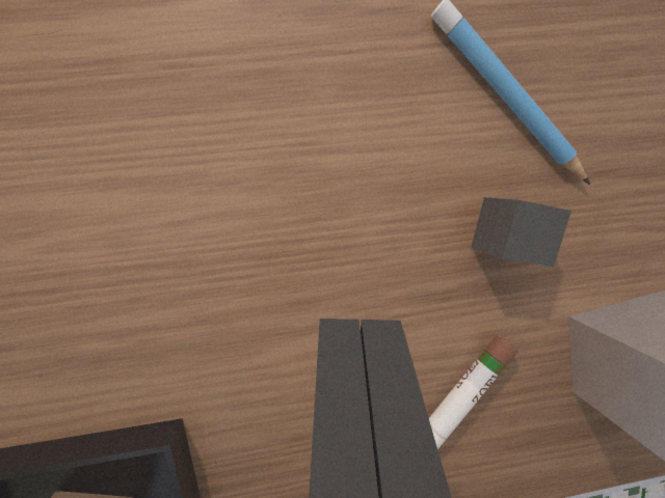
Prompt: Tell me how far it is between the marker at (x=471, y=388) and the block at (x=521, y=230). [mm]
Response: Roughly 109 mm.

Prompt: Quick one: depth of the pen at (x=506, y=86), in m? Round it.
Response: Roughly 0.18 m.

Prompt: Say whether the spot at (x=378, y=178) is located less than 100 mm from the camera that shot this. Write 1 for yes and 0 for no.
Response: 0

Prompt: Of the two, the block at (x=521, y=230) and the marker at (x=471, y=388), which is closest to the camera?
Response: The block.

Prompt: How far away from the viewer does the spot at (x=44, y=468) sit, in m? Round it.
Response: Roughly 0.18 m.

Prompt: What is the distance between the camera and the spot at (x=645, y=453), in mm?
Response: Roughly 263 mm.

